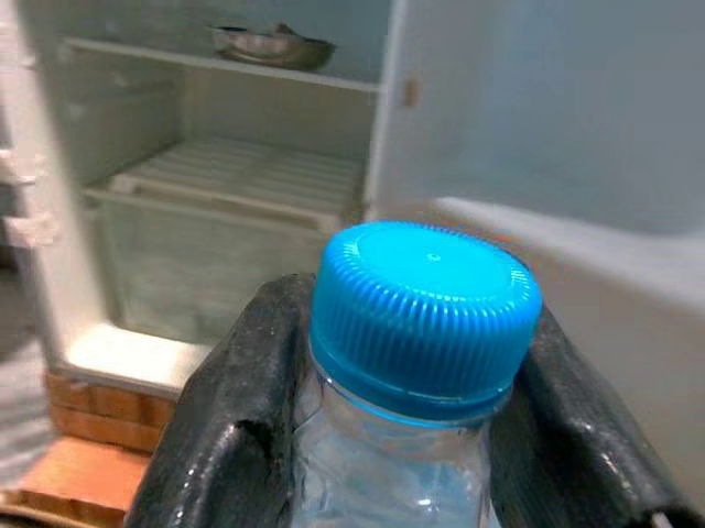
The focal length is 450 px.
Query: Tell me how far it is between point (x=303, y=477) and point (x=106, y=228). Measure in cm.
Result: My estimate is 61.2cm.
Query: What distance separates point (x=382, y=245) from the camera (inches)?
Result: Close to 2.7in.
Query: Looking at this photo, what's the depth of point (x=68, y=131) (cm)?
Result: The camera is 53.1cm from point (x=68, y=131).
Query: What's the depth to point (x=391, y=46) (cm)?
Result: That's 22.6cm.
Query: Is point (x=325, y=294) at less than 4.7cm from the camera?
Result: nope
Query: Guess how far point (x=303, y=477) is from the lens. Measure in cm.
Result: The camera is 6.8cm from point (x=303, y=477).
